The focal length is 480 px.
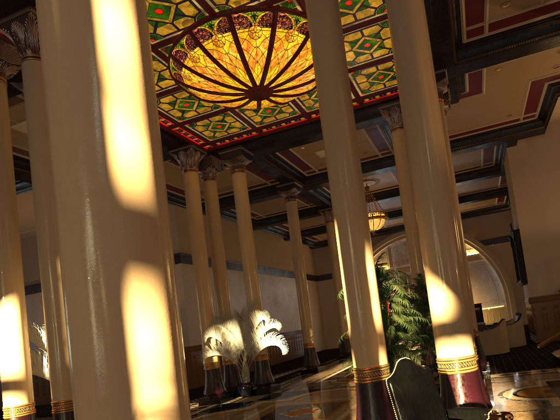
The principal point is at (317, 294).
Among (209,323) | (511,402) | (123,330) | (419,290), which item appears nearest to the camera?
(123,330)

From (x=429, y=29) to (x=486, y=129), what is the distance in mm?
6381

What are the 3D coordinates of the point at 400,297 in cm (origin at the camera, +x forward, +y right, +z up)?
(555, 96, -4)

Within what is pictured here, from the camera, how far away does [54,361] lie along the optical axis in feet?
19.3

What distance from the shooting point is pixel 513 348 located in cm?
1324

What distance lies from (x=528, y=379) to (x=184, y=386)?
7686mm

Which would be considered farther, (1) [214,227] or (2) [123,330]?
(1) [214,227]

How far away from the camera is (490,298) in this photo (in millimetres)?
24806

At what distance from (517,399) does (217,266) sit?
24.8ft

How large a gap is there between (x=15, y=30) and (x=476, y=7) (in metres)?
6.82

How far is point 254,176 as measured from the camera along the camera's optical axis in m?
14.6

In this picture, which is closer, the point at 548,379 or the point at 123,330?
the point at 123,330

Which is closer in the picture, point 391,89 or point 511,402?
point 511,402

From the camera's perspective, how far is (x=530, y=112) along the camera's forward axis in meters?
12.6

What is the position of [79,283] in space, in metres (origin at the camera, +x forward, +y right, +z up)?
(1.42, -0.71, 0.04)

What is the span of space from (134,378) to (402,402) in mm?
1914

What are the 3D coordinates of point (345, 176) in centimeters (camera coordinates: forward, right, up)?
(474, 27, 118)

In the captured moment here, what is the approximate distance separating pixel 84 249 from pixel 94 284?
0.37ft

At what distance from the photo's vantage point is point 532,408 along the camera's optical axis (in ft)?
19.3

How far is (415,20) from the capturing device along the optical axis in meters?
4.56

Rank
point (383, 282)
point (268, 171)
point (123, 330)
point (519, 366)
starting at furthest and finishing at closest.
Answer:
point (268, 171), point (519, 366), point (383, 282), point (123, 330)

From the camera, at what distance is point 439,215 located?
175 inches

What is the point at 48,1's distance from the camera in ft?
4.89
